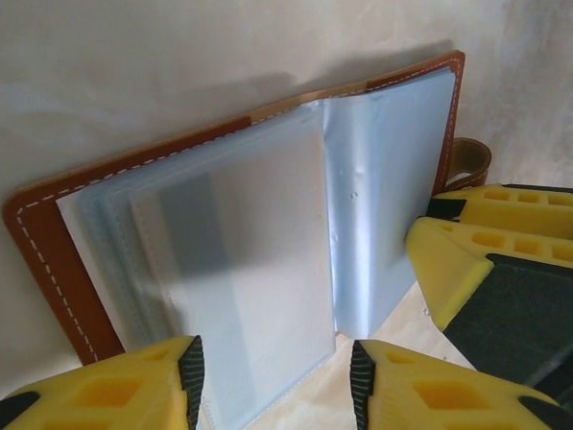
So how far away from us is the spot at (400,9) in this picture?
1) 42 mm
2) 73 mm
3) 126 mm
3
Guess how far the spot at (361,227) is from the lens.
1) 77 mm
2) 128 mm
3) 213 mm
2
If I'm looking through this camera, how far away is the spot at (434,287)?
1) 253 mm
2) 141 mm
2
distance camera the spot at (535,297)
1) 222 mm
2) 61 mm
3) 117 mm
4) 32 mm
3
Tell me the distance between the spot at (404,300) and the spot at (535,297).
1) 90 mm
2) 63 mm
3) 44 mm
1
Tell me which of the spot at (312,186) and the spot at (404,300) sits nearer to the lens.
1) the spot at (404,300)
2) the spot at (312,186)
2
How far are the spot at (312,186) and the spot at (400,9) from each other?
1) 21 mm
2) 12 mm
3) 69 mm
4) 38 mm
3
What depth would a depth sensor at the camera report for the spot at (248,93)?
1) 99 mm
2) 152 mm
1
